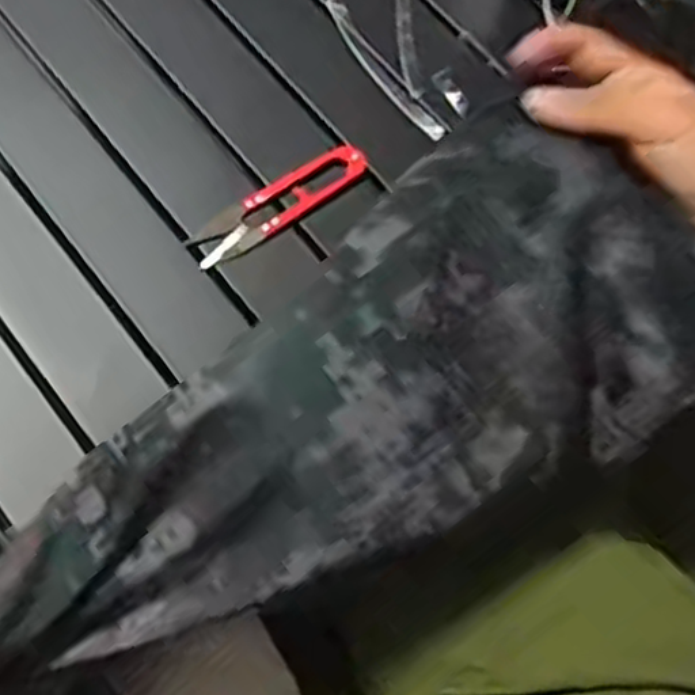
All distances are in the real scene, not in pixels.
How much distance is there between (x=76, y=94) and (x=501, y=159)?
29.2 centimetres

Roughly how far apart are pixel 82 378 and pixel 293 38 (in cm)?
26.8

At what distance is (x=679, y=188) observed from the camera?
421mm

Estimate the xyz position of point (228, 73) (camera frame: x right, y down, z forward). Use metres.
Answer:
(-0.076, -0.174, 0.568)

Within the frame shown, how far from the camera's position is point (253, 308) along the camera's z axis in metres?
0.53

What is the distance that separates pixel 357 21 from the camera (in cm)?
60.5

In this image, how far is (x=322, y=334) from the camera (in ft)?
1.15

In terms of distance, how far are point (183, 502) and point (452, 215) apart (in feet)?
0.51

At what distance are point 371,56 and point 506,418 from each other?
0.980 feet

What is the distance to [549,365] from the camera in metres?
0.40

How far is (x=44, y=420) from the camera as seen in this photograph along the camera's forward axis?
0.49 m

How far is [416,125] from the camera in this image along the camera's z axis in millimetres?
586

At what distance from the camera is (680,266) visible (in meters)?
0.42

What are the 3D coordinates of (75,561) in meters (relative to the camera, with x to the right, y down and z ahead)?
(-0.106, 0.082, 0.353)

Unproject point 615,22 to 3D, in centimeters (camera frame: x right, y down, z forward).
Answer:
(17.2, -21.5, 62.9)

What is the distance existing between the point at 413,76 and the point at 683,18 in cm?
17.5

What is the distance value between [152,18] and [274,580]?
1.220ft

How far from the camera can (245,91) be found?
1.865 feet
